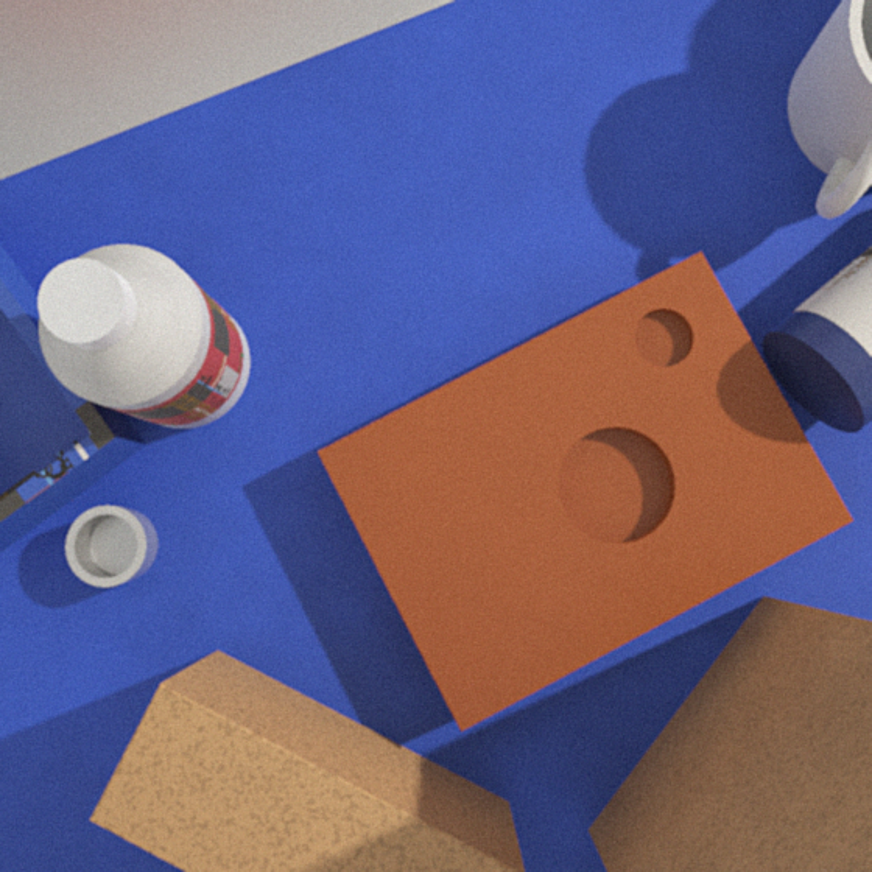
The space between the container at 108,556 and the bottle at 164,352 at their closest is 4.2 cm.
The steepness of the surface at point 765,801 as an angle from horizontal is 90°.
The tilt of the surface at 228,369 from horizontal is 90°.
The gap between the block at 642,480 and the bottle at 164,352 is 5.1 cm.
